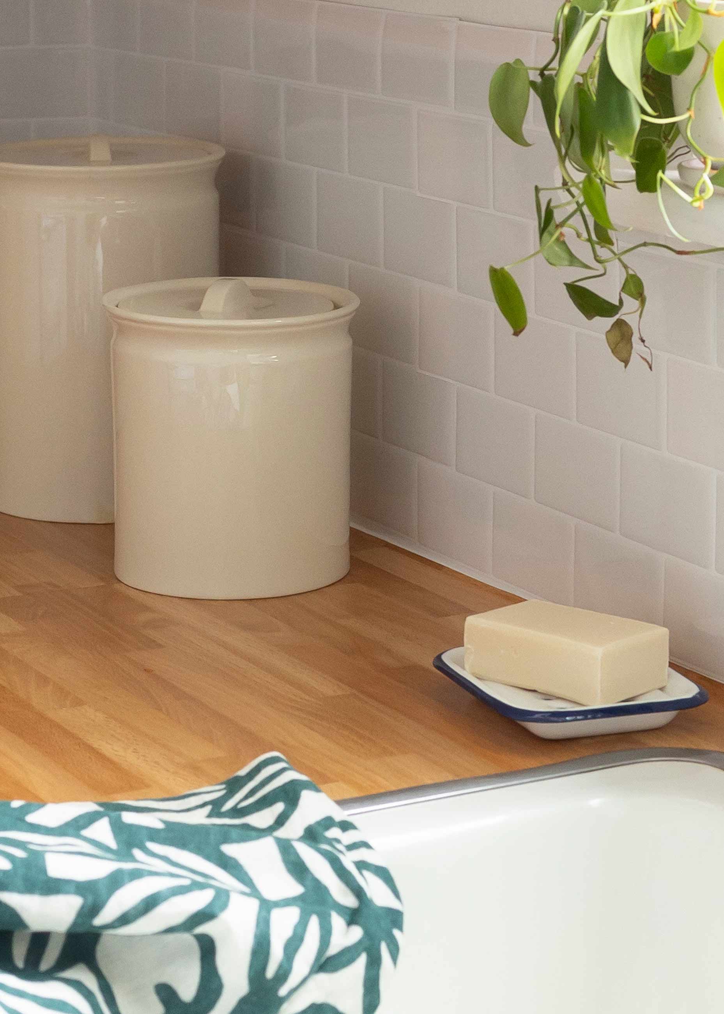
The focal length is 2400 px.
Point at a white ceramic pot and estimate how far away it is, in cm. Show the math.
Pixel: (231, 436)
Edges: (228, 597), (234, 281)
Apparent size = √((234 - 228)² + (597 - 281)²) = 316 px
True size ≈ 19.3 cm
Depth = focal length · true size / apparent size = 2400 · 19.3 / 316 = 146.6 cm
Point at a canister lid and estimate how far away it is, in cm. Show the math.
Pixel: (224, 300)
Edges: (119, 300), (333, 302)
Apparent size = √((333 - 119)² + (302 - 300)²) = 214 px
True size ≈ 13.4 cm
Depth = focal length · true size / apparent size = 2400 · 13.4 / 214 = 150.3 cm
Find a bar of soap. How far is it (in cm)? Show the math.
Pixel: (568, 651)
Edges: (464, 639), (667, 663)
Apparent size = √((667 - 464)² + (663 - 639)²) = 204 px
True size ≈ 10.8 cm
Depth = focal length · true size / apparent size = 2400 · 10.8 / 204 = 127.1 cm
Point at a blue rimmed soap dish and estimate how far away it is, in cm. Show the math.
Pixel: (573, 713)
Edges: (433, 664), (705, 703)
Apparent size = √((705 - 433)² + (703 - 664)²) = 275 px
True size ≈ 14.4 cm
Depth = focal length · true size / apparent size = 2400 · 14.4 / 275 = 125.7 cm
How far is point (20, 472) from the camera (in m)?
1.65
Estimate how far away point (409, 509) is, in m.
1.58
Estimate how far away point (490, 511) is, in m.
1.51
